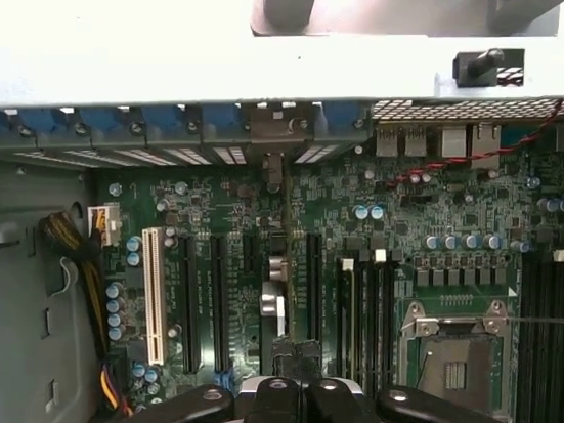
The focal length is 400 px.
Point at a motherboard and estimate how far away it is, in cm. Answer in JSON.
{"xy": [232, 262], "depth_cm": 26.2}
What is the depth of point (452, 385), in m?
0.270
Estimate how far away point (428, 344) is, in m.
0.267
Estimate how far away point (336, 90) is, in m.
0.107
